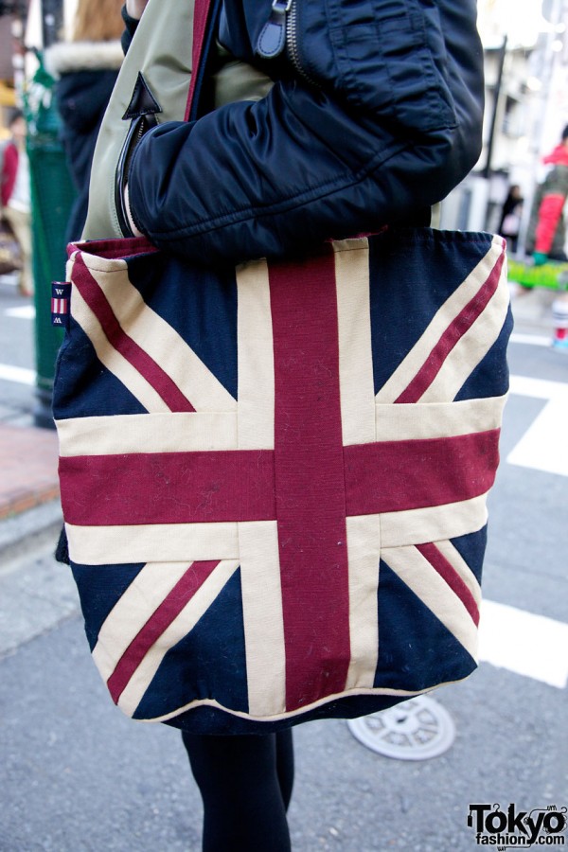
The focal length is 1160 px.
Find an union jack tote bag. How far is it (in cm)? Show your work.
Location: (281, 470)
Opposite edges: (202, 732), (353, 239)
Size in pixels = √((353 − 202)² + (732 − 239)²) = 516 px
Physical size ≈ 49.2 cm
Depth = focal length × physical size ÷ size in pixels = 1160 × 49.2 ÷ 516 = 110.6 cm
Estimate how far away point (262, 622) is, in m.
1.105
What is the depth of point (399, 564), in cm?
112.3
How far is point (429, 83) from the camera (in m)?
1.022
